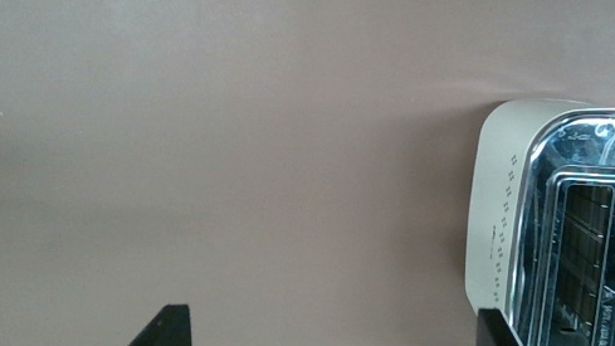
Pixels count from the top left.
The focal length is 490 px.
<question>Which way should I jog the tool to line it up with the toaster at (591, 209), left or right?</question>
<answer>right</answer>
<question>4.1 inches forward along the gripper axis — would that still leave it short of the toaster? Reply YES or NO.</question>
<answer>YES</answer>
